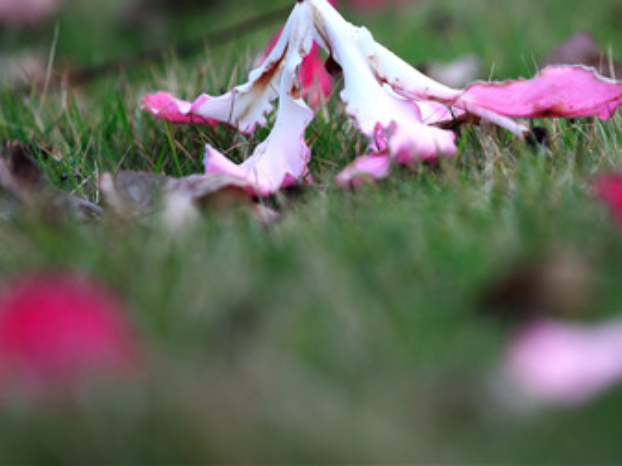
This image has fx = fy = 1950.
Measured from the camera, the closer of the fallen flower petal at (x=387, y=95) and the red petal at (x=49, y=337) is the red petal.
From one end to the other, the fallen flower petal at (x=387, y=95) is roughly 4.7 inches.
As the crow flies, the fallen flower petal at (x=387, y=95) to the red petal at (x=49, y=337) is 6.0 inches.
